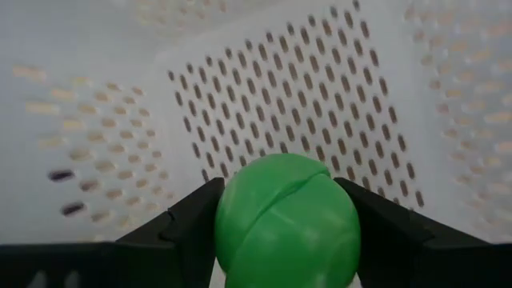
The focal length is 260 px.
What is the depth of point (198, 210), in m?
0.075
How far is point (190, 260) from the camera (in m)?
0.067
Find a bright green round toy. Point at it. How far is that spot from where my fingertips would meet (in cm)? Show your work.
Where the fingertips would meet: pixel (282, 191), depth ≈ 11.0 cm
Bright green round toy: pixel (289, 231), depth ≈ 6.6 cm
Ahead = object depth - fingertip depth = 6.6 - 11.0 = -4.4 cm
Right of the fingertips ≈ -0.2 cm
Down from the fingertips ≈ 0.3 cm
Total distance = √(ahead² + right² + down²) = √((-4.4)² + (-0.2)² + 0.3²) = 4.4 cm
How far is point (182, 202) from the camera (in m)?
0.081
